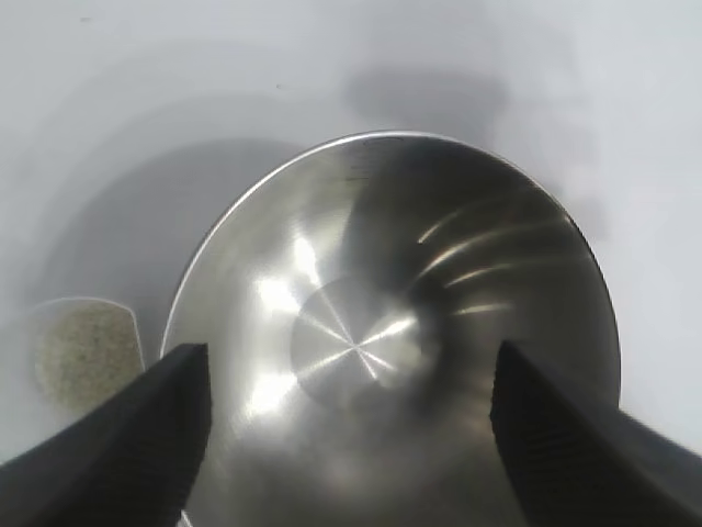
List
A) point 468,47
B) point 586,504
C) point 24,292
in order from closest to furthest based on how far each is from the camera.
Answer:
point 586,504
point 24,292
point 468,47

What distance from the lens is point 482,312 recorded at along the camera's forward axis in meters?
0.31

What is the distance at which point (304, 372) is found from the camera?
32.0 cm

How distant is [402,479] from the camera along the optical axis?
0.31m

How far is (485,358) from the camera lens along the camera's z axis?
1.025 ft

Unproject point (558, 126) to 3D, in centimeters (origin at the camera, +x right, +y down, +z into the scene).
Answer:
(13.2, -8.0, 37.5)

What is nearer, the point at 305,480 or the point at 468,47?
the point at 305,480

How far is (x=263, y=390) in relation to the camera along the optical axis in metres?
0.31

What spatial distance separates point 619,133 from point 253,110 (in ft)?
0.80

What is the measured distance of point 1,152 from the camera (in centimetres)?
28.4

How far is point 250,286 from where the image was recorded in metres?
0.30

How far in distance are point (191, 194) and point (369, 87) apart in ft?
0.40

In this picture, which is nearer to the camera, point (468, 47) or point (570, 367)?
point (570, 367)

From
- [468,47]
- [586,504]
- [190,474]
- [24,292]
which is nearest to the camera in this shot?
[586,504]

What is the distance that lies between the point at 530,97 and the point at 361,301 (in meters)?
0.17

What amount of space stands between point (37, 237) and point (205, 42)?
136mm

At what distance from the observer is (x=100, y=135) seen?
298 mm

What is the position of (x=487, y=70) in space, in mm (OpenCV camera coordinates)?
(83, -114, 364)

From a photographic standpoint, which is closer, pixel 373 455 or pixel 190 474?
pixel 190 474

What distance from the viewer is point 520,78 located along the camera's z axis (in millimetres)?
370

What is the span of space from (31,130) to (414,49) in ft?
0.72

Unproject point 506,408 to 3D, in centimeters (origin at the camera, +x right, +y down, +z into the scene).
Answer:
(3.0, 3.2, 11.5)

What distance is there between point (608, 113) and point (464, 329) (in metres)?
0.19
